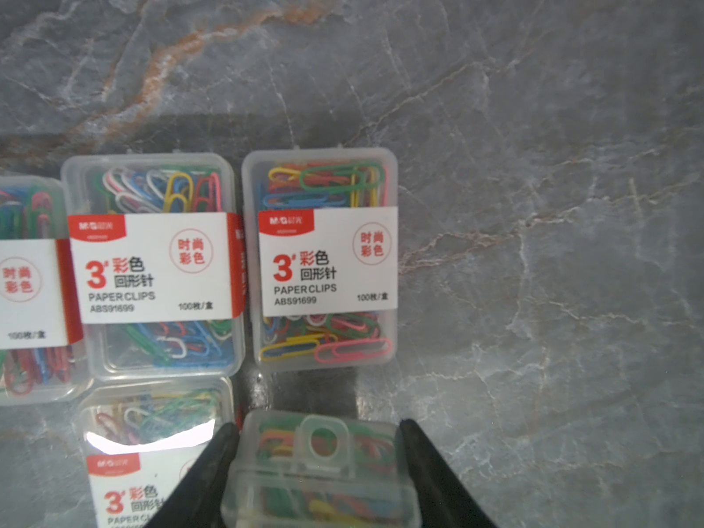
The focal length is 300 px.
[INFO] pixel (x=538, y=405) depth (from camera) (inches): 5.9
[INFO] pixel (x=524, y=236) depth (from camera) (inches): 5.4
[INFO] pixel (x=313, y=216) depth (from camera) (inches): 3.7
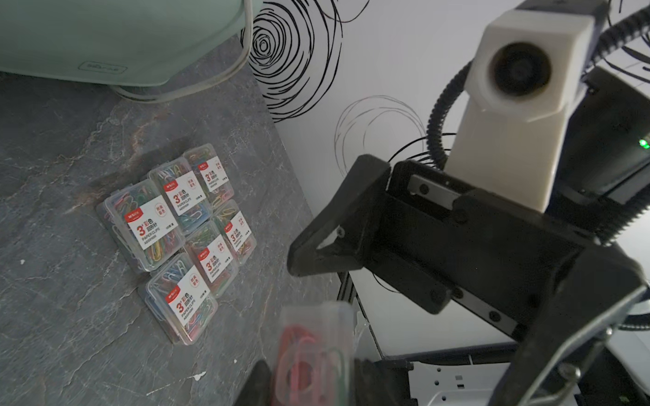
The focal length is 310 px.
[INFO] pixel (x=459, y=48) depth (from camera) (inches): 22.5
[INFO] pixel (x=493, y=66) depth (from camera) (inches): 5.2
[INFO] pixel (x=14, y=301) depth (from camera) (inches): 7.7
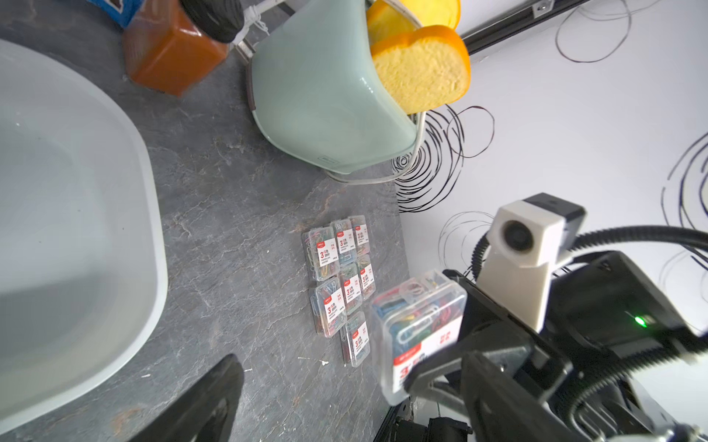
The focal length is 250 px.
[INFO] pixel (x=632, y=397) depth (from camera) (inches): 9.2
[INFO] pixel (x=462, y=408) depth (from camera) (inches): 6.3
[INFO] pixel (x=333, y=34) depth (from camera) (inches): 9.3
